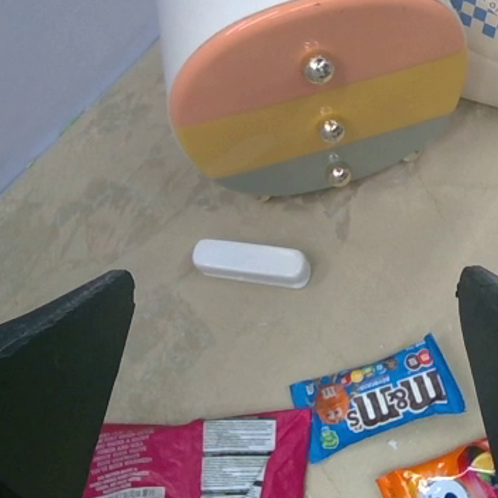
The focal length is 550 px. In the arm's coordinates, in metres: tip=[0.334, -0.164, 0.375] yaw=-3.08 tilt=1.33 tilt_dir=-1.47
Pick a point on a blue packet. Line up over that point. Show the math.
Blue packet: pixel (366, 401)
Going straight down, the gripper lands at: (365, 413)
Offset right in the picture ≈ 0.001 m
Offset up in the picture ≈ 0.010 m
Picture right, in the arm's axes = (cos(yaw), sin(yaw)) = (cos(-3.08), sin(-3.08)) = (-0.998, -0.062)
Picture up, in the arm's axes = (-sin(yaw), cos(yaw)) = (0.062, -0.998)
Move = offset right × picture right + offset up × picture up = 0.001 × (-0.998, -0.062) + 0.010 × (0.062, -0.998) = (0.000, -0.010) m
Goal = tip + move = (0.334, -0.164) + (0.000, -0.010) = (0.334, -0.174) m
Distance to move = √(0.000² + (-0.010)²) = 0.010 m
Lined up to begin with (within 0.02 m)? 0.010 < 0.02, so yes
